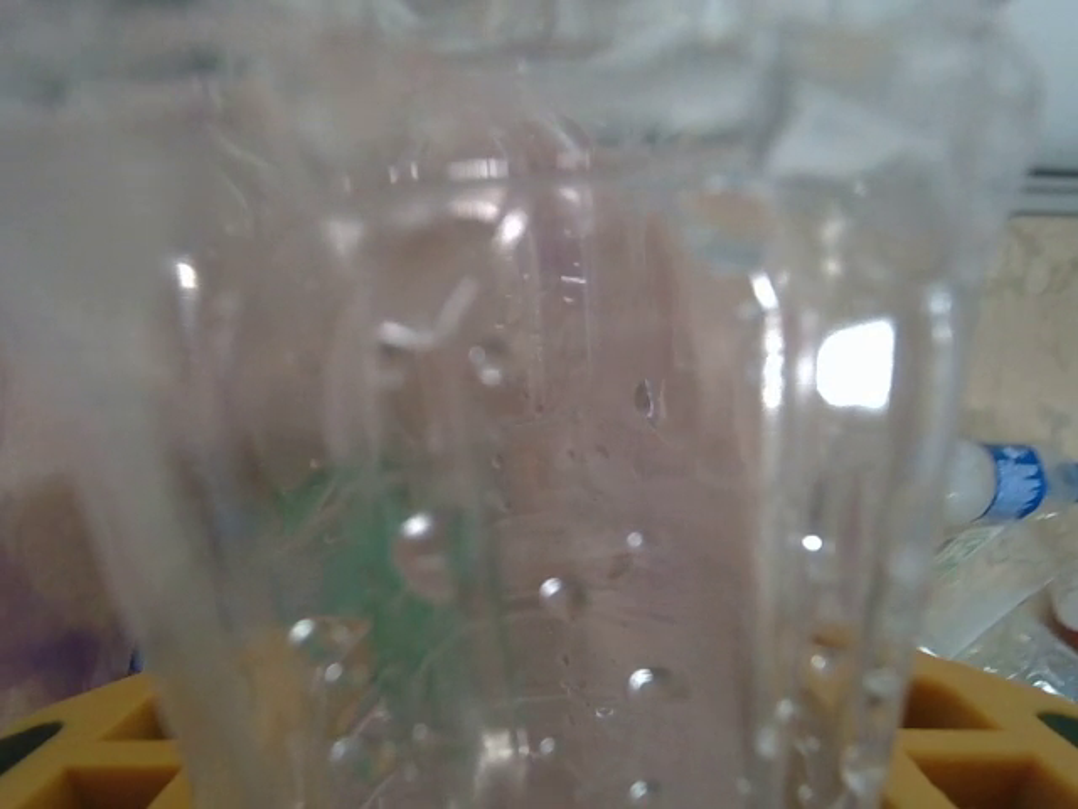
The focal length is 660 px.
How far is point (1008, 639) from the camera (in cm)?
45.6
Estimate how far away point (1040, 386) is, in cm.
53.7
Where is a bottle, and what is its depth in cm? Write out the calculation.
Pixel: (997, 481)
Opposite edges: (1011, 444), (1011, 519)
Apparent size = 519 - 444 = 75 px
Real size ≈ 5.2 cm
Depth = focal length * real size / apparent size = 660 * 5.2 / 75 = 45.8 cm
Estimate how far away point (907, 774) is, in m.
0.05
